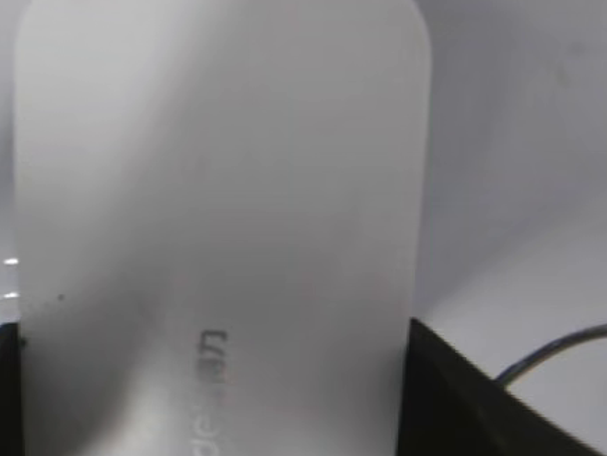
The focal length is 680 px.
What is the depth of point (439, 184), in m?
0.150
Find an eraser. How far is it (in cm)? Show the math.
Location: (217, 265)
Edges: (18, 267), (414, 267)
Apparent size = 414 - 18 = 396 px
Physical size ≈ 6.1 cm
Distance = focal length × physical size / apparent size = 680 × 6.1 / 396 = 10.5 cm
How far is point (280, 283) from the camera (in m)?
0.105
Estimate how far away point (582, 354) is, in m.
0.160
